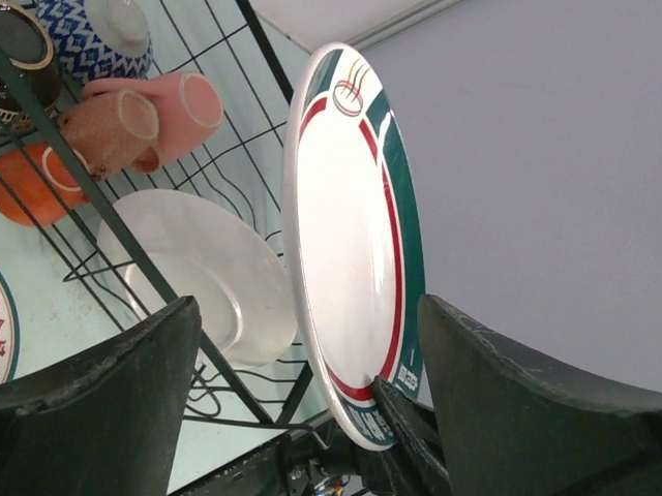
### In the photo, does the orange cup seen at (10, 165) appear to the left of the hand? Yes or no?
yes

### Looking at the image, how far left or right of the fingertips is the plate seen at (352, 231)? Tell me briefly.
Should be 25 mm right.

### Sideways move to line up with the blue patterned bowl seen at (96, 28), please. Tell me briefly.
For the blue patterned bowl seen at (96, 28): 196 mm left.

